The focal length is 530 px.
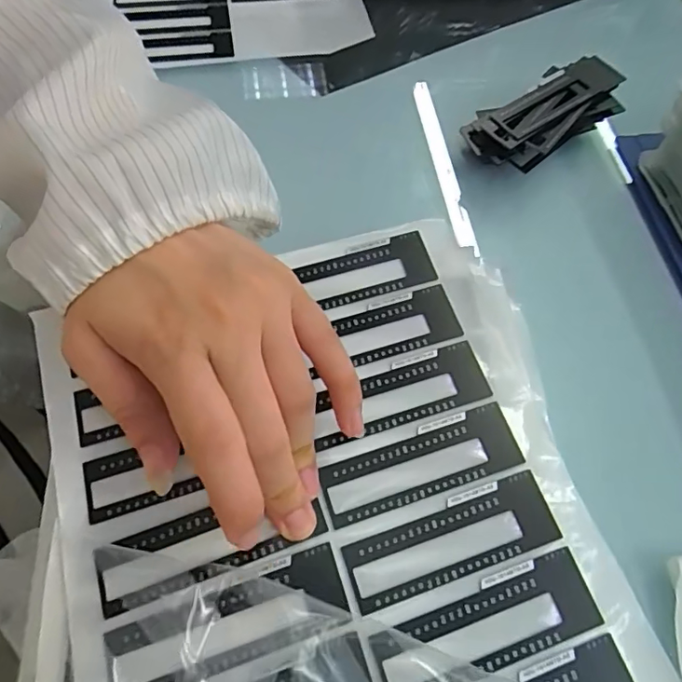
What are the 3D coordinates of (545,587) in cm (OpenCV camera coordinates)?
(8.0, 9.7, 20.6)

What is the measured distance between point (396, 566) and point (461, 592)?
0.027 meters

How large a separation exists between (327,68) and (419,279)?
0.215 m

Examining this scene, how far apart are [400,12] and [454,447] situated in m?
0.395

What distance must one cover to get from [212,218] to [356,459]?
0.392 feet

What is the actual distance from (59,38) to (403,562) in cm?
27.4

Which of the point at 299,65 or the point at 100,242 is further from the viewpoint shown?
the point at 299,65

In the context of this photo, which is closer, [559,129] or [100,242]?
[100,242]

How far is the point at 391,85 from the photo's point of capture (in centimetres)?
38.7

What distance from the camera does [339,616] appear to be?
199 mm

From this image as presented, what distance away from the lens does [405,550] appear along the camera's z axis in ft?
0.691

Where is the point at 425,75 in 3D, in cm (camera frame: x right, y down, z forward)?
(6.9, -21.9, 42.7)

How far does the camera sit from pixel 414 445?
229 mm

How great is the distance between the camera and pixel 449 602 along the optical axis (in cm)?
20.3

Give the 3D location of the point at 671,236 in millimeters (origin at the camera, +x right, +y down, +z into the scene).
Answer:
(216, -69, 339)

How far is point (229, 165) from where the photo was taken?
0.759 feet

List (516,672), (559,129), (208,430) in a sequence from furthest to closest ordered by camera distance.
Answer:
(559,129) → (516,672) → (208,430)

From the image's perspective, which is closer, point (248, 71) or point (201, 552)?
point (201, 552)

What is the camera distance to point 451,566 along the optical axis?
208 millimetres

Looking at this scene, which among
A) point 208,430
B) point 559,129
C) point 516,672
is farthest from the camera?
point 559,129

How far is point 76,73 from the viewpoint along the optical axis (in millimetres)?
216

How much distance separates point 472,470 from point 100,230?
177 mm

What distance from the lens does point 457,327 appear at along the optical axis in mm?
254
